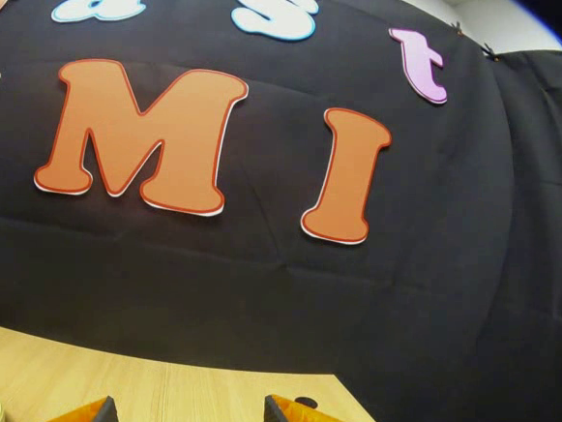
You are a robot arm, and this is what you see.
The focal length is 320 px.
(1) Where along the depth axis is the wooden table @ (49, 372), counting from the camera? No need to be exact.
Solution: 363 mm
(2) Report the depth value at the spot at (157, 194). No need to be exact.
Solution: 492 mm
(3) Next, the distance between the spot at (157, 194) and the spot at (26, 112). No need to be exact.
Solution: 322 mm
(4) Could you check if the spot at (369, 229) is closer to the camera than 250 mm? Reply YES or NO.
Solution: NO
